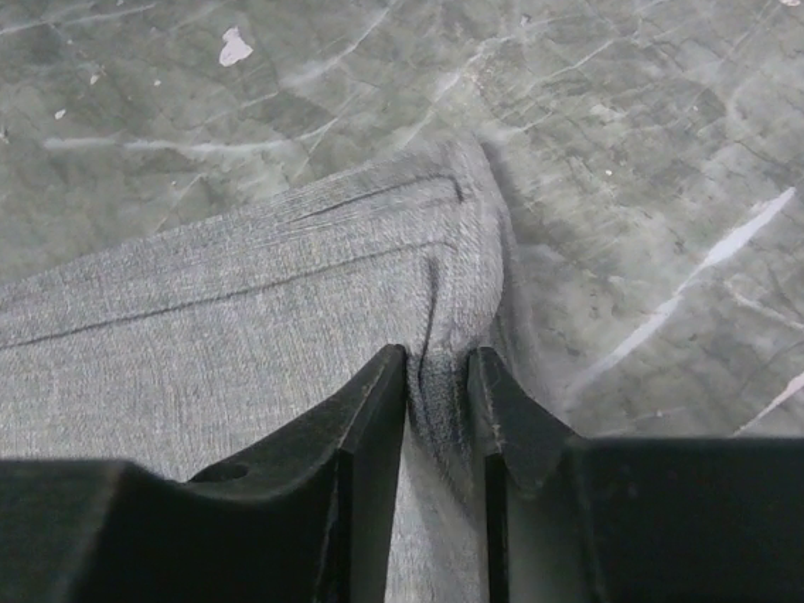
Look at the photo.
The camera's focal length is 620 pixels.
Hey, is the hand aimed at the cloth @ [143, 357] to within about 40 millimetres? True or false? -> False.
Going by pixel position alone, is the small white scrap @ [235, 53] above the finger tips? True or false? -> True.
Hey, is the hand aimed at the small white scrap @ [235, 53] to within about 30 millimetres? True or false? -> False.
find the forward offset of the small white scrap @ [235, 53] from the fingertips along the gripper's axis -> 99 millimetres.
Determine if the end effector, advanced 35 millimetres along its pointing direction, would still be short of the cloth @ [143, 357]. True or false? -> False.
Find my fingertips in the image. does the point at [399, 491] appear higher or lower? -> Lower.
